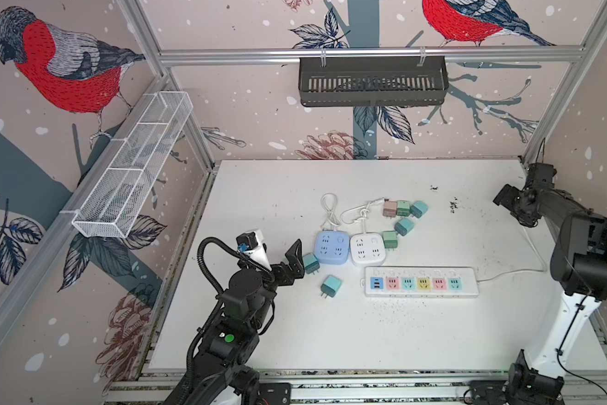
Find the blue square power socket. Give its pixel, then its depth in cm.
(332, 247), 97.0 cm
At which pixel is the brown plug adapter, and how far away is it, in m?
(390, 207), 1.073 m
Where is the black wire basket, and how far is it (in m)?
(322, 82), 0.954 m
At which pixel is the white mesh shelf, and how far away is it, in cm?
(134, 163), 80.4 cm
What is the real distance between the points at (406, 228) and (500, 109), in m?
0.520
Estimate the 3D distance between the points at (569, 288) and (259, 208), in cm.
87.0
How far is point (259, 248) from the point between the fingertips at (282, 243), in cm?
11.2
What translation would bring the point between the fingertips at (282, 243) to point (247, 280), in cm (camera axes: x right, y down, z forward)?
-2.2, 3.5, -19.7
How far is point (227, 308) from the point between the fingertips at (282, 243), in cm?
22.8
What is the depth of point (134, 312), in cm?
86.7
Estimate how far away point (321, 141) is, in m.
1.219
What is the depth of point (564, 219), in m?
0.594
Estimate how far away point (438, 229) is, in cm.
103.9
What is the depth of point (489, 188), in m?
1.145
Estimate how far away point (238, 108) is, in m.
1.098
